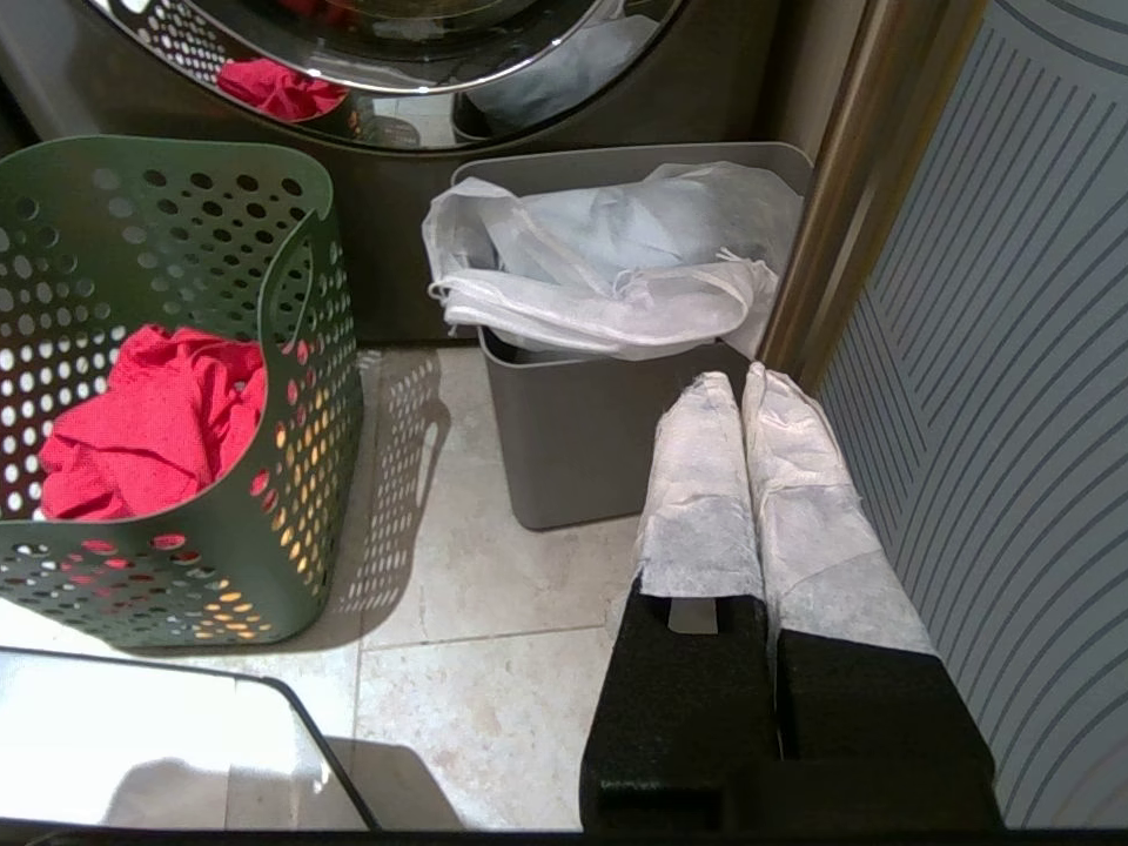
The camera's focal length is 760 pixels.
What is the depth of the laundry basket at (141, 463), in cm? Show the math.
Physical size ≈ 44.7 cm
Edge pixels: (141, 139), (141, 648)
Size in the image = 648 - 139 = 509 px
Distance from the camera = focal length · physical size / size in the image = 760 · 44.7 / 509 = 66.7 cm
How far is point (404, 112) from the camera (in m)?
0.68
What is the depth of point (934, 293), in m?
0.39
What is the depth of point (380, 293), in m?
0.86
